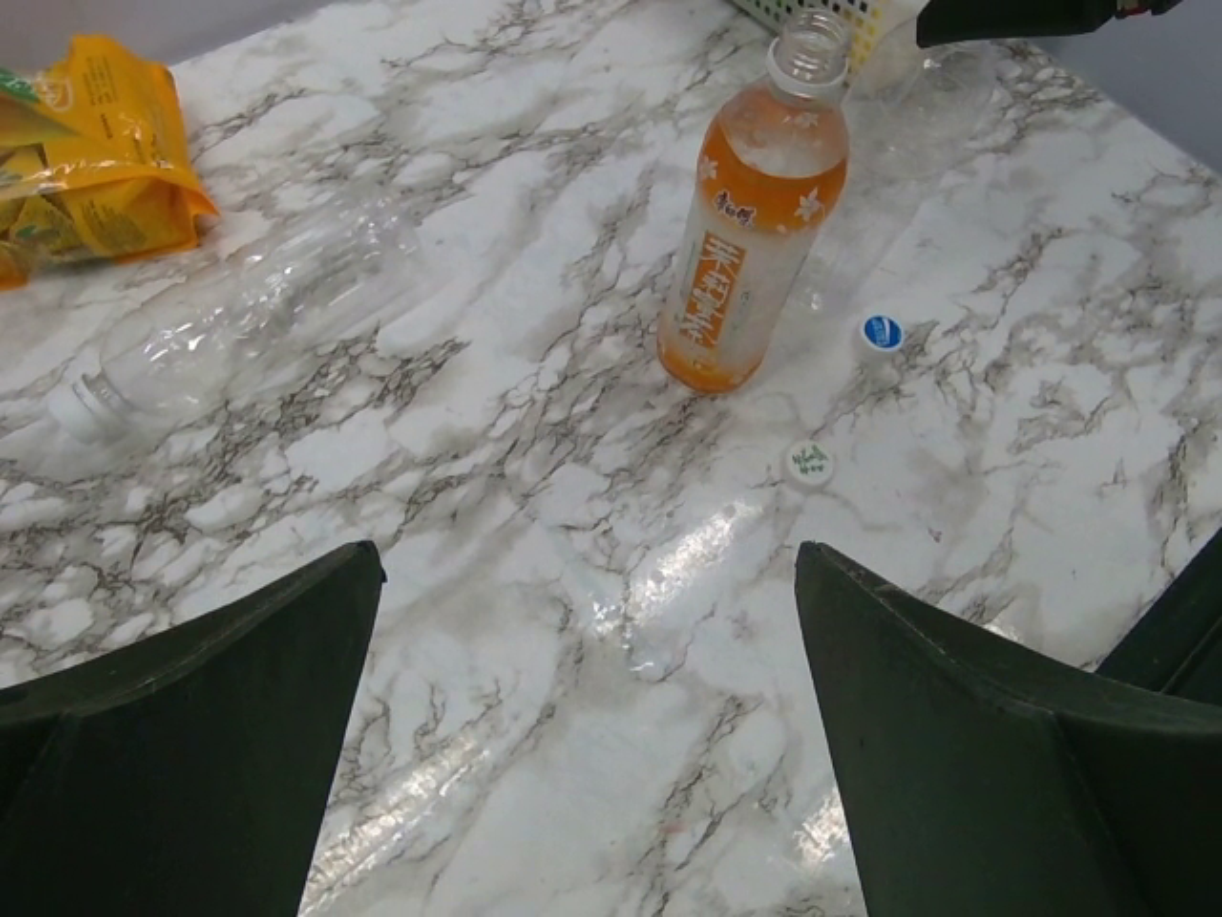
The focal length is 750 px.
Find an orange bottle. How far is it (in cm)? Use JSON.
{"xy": [774, 153], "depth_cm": 29.7}
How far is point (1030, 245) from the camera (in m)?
0.532
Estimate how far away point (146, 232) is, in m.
0.447
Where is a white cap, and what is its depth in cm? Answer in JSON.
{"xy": [808, 463], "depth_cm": 43.6}
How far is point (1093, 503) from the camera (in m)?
0.449
